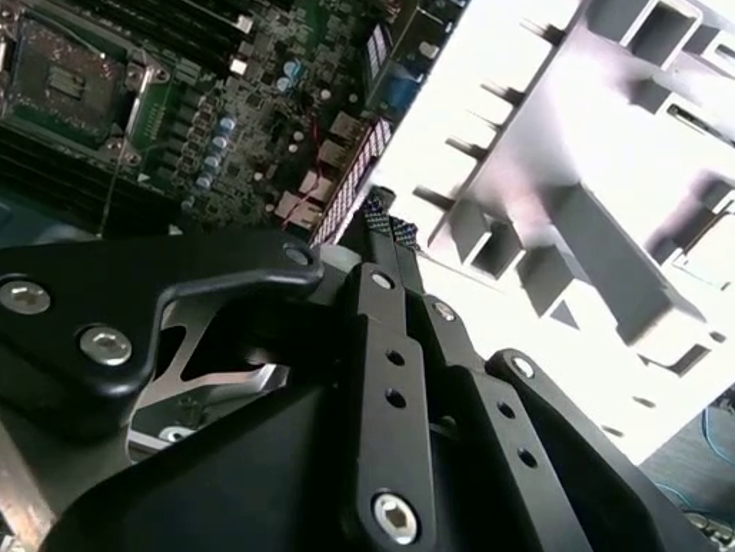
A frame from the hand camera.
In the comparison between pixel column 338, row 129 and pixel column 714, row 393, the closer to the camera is pixel column 338, row 129.
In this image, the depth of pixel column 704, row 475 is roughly 181 centimetres.
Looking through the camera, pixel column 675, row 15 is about 30 centimetres away.
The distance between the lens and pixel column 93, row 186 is 35 centimetres.
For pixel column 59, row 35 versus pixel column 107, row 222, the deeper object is pixel column 107, row 222.
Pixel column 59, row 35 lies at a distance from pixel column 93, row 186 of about 9 centimetres.
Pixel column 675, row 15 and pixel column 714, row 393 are 33 centimetres apart.
